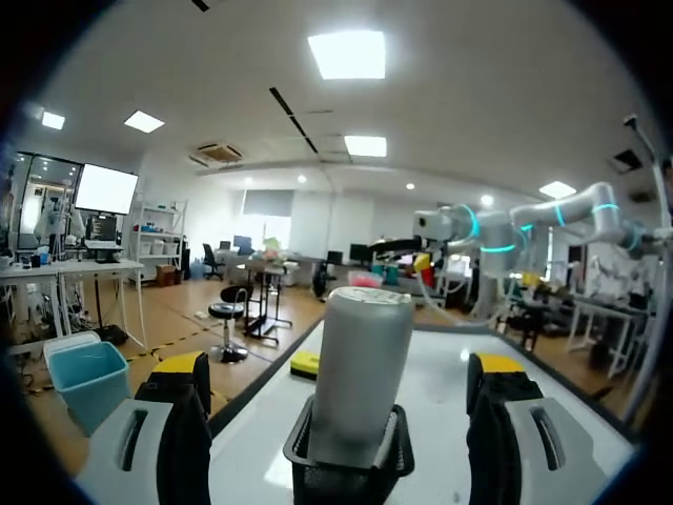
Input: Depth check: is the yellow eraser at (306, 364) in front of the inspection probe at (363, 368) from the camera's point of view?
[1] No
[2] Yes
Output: 1
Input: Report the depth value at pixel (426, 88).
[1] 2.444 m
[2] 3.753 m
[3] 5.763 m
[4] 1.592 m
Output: 4
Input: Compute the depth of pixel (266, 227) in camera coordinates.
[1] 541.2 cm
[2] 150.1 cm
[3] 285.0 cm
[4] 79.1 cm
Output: 1
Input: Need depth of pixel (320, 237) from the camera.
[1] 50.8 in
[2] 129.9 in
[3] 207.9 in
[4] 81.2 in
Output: 3
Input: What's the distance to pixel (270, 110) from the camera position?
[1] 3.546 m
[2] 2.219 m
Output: 2
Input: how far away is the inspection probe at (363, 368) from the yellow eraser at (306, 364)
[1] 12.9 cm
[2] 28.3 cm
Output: 2
